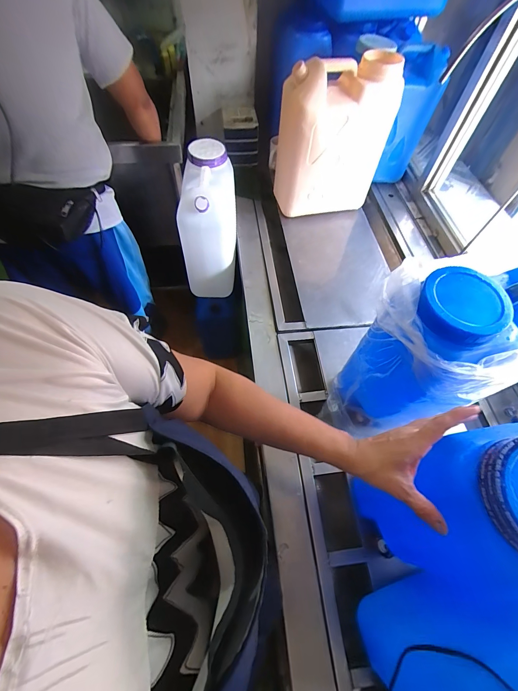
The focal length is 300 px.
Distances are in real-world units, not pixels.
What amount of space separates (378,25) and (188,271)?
3.751 ft

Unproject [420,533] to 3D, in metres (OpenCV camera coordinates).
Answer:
(0.238, 0.277, 0.446)

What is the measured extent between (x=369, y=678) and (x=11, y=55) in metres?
1.345

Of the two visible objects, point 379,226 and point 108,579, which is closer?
point 108,579

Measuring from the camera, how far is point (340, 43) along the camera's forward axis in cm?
112.7

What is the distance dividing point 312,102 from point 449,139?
58.6 cm

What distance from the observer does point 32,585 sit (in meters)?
0.140

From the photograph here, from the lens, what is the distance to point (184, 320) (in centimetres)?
124.2

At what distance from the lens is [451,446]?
14.72 inches

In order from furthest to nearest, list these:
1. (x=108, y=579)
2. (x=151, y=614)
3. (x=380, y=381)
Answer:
(x=380, y=381)
(x=151, y=614)
(x=108, y=579)

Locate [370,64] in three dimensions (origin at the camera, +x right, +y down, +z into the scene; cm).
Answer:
(33.8, -85.3, 92.1)

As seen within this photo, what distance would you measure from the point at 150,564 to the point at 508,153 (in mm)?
1828

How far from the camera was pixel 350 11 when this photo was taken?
1.042m

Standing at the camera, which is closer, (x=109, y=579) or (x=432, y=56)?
(x=109, y=579)

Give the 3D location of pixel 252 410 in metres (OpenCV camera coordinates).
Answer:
(-0.008, 0.081, 0.377)

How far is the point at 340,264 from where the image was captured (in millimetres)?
1079

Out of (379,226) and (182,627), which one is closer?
(182,627)

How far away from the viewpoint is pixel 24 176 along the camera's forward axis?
0.699 meters

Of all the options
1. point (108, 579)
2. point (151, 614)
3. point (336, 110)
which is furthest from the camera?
point (336, 110)

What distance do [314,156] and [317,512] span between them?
1.015m

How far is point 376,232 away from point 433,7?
0.762 meters

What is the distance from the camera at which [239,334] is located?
4.112 ft

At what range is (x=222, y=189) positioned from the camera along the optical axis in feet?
3.258
